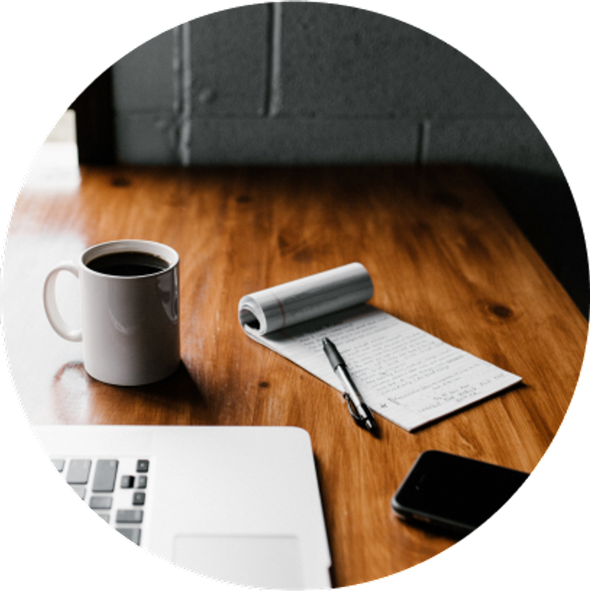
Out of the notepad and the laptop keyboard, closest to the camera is the laptop keyboard.
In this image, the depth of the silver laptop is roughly sixty-seven centimetres.
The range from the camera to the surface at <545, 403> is seventy-seven centimetres.
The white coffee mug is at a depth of seventy-three centimetres.
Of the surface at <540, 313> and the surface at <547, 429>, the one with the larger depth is the surface at <540, 313>.
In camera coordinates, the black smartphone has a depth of sixty-six centimetres.
